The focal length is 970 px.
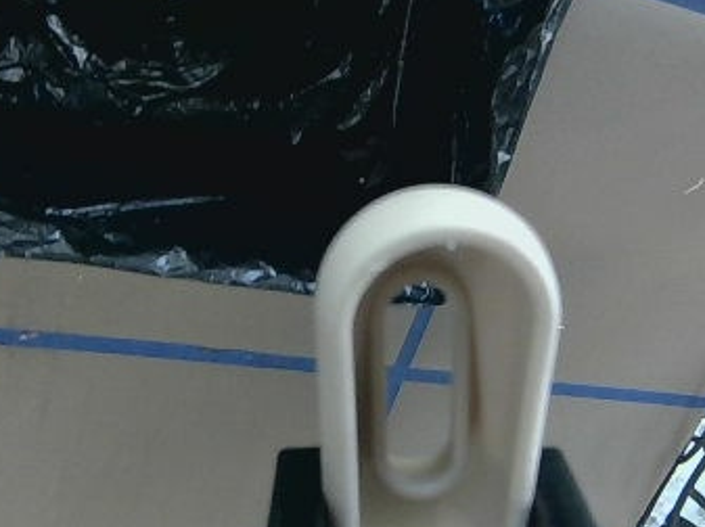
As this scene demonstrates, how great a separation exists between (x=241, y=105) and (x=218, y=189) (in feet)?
0.123

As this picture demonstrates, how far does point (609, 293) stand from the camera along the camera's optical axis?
517 mm

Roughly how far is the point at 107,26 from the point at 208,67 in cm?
4.2

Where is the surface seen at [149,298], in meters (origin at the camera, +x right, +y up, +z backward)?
(-0.092, -0.016, -0.439)

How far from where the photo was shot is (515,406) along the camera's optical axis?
0.139 m

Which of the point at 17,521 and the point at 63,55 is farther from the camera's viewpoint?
the point at 17,521

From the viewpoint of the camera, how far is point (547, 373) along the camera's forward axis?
135mm

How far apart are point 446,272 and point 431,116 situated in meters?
0.290

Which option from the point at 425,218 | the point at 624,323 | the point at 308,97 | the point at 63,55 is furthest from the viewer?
the point at 624,323

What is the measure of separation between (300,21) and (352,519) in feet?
0.955

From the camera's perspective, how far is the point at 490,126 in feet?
1.408

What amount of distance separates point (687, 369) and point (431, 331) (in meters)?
0.167

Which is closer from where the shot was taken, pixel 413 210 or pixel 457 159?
pixel 413 210

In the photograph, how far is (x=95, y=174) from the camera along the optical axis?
397 mm

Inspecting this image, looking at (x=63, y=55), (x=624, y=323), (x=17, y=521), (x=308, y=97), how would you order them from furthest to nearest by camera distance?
(x=624, y=323), (x=17, y=521), (x=308, y=97), (x=63, y=55)

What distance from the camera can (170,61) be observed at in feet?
1.273

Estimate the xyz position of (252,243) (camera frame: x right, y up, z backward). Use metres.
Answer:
(-0.045, 0.009, -0.429)

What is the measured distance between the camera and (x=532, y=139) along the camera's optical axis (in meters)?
0.465

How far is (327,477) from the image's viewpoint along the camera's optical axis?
13.7 centimetres

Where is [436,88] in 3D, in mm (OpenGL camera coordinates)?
(36, 75, -418)

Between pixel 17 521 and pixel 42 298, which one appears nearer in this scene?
pixel 42 298

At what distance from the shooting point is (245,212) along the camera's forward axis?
16.64 inches

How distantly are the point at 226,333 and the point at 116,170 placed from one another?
10.1cm
